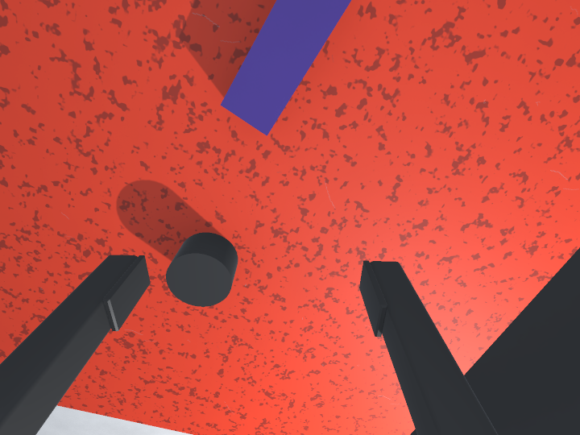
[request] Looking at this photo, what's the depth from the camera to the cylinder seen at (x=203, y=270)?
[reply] 0.197 meters
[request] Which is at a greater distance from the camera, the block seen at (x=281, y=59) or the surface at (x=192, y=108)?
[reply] The surface at (x=192, y=108)
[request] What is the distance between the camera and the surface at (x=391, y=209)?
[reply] 0.211 meters
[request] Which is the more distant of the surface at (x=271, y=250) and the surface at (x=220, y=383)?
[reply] The surface at (x=220, y=383)
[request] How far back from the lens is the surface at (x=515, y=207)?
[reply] 0.211 meters
